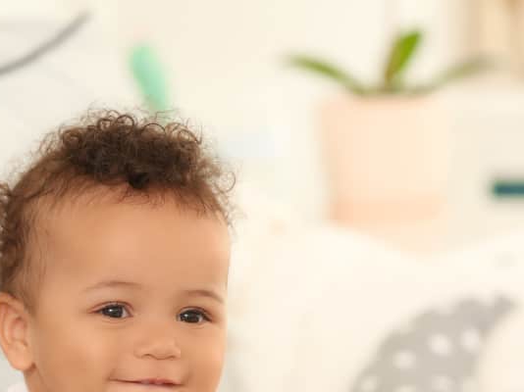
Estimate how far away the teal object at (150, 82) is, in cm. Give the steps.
Edge pixels: (136, 45), (165, 113)
Physical span ≈ 12.1 cm
Span in pixels = √((165 − 136)² + (113 − 45)²) = 74 px
Focal length ≈ 2460 px
Distance = focal length × physical span ÷ span in pixels = 2460 × 12.1 ÷ 74 = 402.2 cm
